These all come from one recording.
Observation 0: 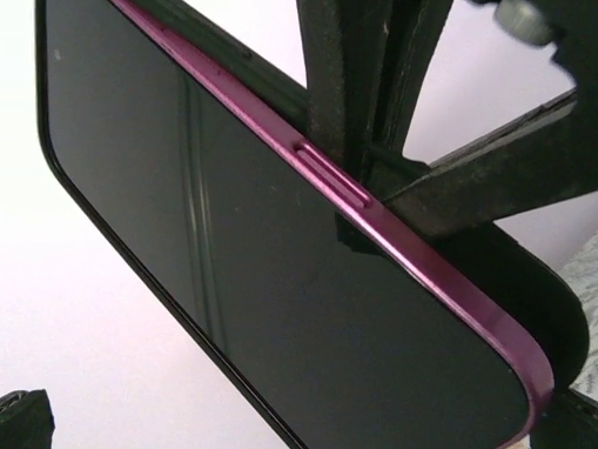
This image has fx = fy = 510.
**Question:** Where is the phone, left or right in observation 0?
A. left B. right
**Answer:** B. right

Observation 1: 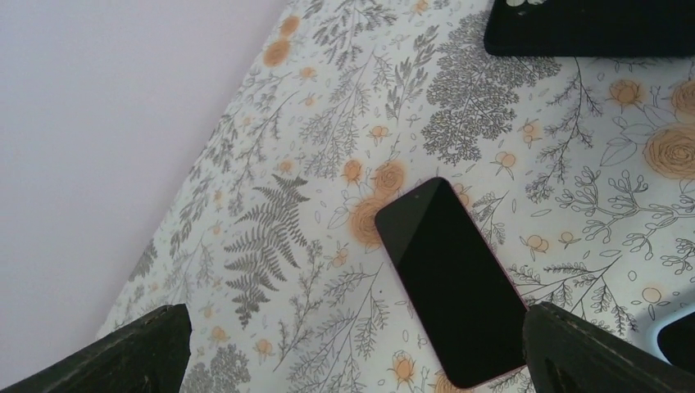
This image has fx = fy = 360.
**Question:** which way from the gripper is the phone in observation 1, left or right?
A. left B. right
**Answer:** B. right

